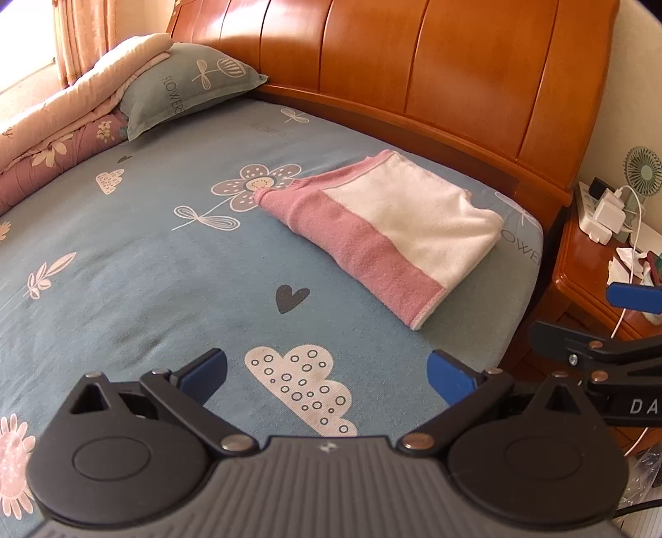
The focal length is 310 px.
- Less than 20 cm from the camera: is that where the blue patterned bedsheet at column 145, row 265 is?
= No
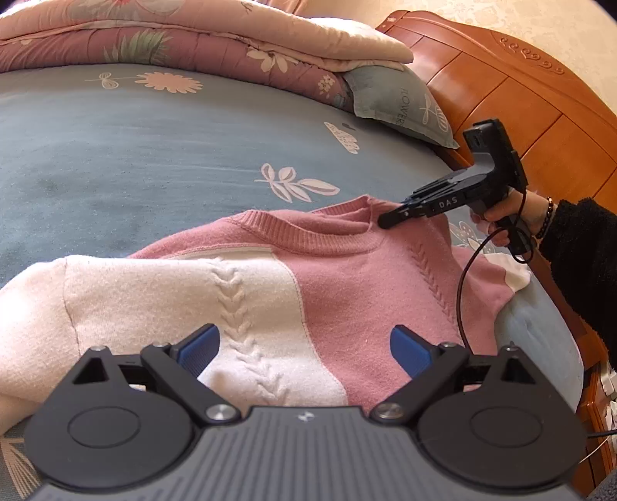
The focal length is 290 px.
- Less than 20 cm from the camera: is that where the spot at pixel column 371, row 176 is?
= No
